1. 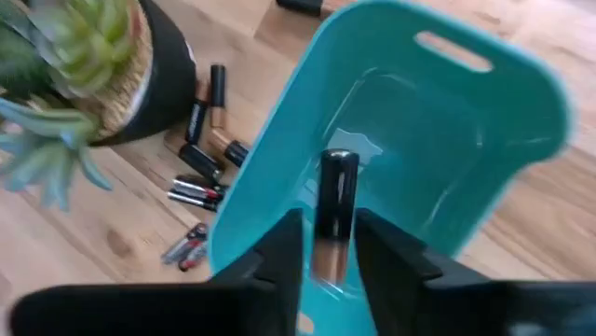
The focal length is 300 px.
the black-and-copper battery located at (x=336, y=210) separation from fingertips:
0.3 inches
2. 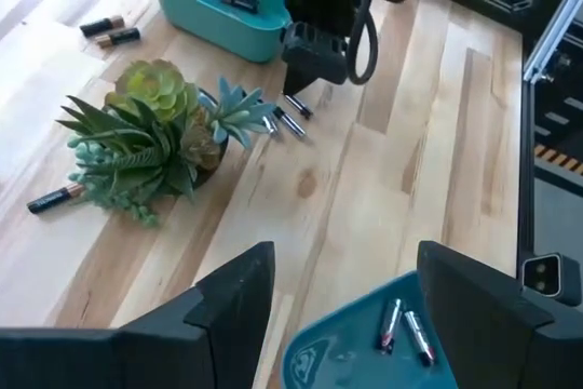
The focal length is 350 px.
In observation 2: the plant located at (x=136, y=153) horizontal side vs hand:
left
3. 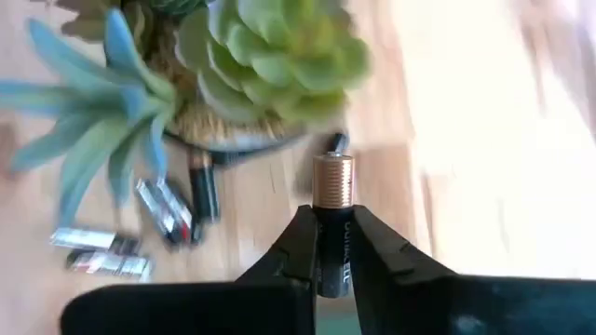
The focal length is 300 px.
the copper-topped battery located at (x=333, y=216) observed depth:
3.7 inches
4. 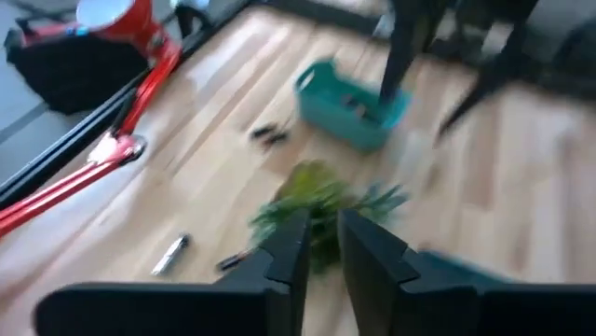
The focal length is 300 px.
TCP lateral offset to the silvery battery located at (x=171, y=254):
6.1 inches to the left
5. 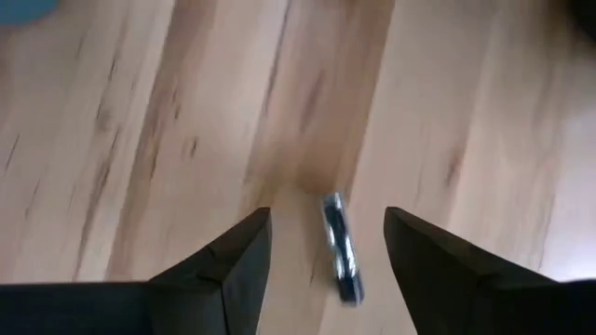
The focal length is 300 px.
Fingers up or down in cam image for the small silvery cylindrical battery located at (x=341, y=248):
down
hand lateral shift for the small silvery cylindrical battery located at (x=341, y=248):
0.2 inches to the right
